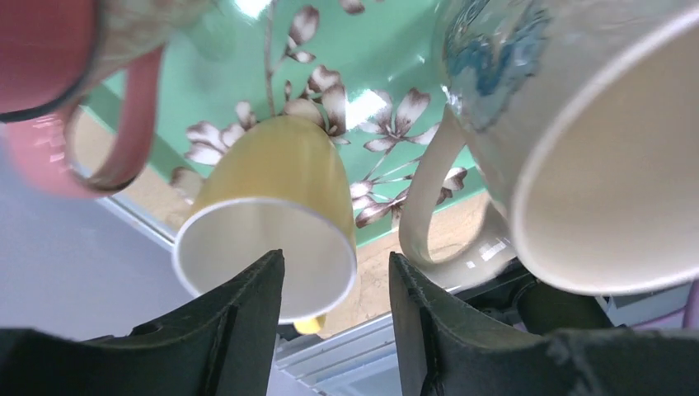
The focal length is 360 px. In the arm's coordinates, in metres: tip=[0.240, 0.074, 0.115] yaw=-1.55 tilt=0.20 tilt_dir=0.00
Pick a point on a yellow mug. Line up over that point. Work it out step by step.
Yellow mug: pixel (275, 186)
Spot straight below the gripper: (339, 181)
Offset right in the picture ~ -0.024 m
Offset up in the picture ~ 0.027 m
Picture right, in the arm's axes = (cos(yaw), sin(yaw)) = (cos(-1.55), sin(-1.55)) = (0.021, -1.000)
Picture up, in the arm's axes = (-sin(yaw), cos(yaw)) = (1.000, 0.021)
Move = offset right * picture right + offset up * picture up = -0.024 * (0.021, -1.000) + 0.027 * (1.000, 0.021) = (0.026, 0.025) m
Goal = tip + move = (0.240, 0.074) + (0.026, 0.025) = (0.266, 0.099) m
Length of the move = sqrt(0.026**2 + 0.025**2) = 0.036 m
Lined up before the move (within 0.02 m)? 0.036 >= 0.02, so no
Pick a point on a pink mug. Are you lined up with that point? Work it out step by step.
Pink mug: pixel (33, 66)
Spot straight below the gripper: (339, 181)
Offset right in the picture ~ -0.076 m
Offset up in the picture ~ 0.081 m
Picture right, in the arm's axes = (cos(yaw), sin(yaw)) = (cos(-1.55), sin(-1.55)) = (0.021, -1.000)
Picture up, in the arm's axes = (-sin(yaw), cos(yaw)) = (1.000, 0.021)
Move = offset right * picture right + offset up * picture up = -0.076 * (0.021, -1.000) + 0.081 * (1.000, 0.021) = (0.079, 0.078) m
Goal = tip + move = (0.240, 0.074) + (0.079, 0.078) = (0.319, 0.152) m
Length of the move = sqrt(0.079**2 + 0.078**2) = 0.111 m
Lined up (within 0.02 m)? 0.111 >= 0.02, so no
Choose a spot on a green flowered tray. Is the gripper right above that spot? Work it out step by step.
Green flowered tray: pixel (387, 50)
Spot straight below the gripper: (339, 181)
Offset right in the picture ~ 0.027 m
Offset up in the picture ~ 0.056 m
Picture right, in the arm's axes = (cos(yaw), sin(yaw)) = (cos(-1.55), sin(-1.55)) = (0.021, -1.000)
Picture up, in the arm's axes = (-sin(yaw), cos(yaw)) = (1.000, 0.021)
Move = offset right * picture right + offset up * picture up = 0.027 * (0.021, -1.000) + 0.056 * (1.000, 0.021) = (0.057, -0.026) m
Goal = tip + move = (0.240, 0.074) + (0.057, -0.026) = (0.297, 0.048) m
Length of the move = sqrt(0.057**2 + (-0.026)**2) = 0.063 m
Lined up (within 0.02 m)? 0.063 >= 0.02, so no
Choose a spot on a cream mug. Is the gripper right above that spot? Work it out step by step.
Cream mug: pixel (593, 165)
Spot straight below the gripper: (339, 181)
Offset right in the picture ~ 0.106 m
Offset up in the picture ~ 0.034 m
Picture right, in the arm's axes = (cos(yaw), sin(yaw)) = (cos(-1.55), sin(-1.55)) = (0.021, -1.000)
Picture up, in the arm's axes = (-sin(yaw), cos(yaw)) = (1.000, 0.021)
Move = offset right * picture right + offset up * picture up = 0.106 * (0.021, -1.000) + 0.034 * (1.000, 0.021) = (0.036, -0.105) m
Goal = tip + move = (0.240, 0.074) + (0.036, -0.105) = (0.276, -0.031) m
Length of the move = sqrt(0.036**2 + (-0.105)**2) = 0.111 m
Lined up (within 0.02 m)? 0.111 >= 0.02, so no
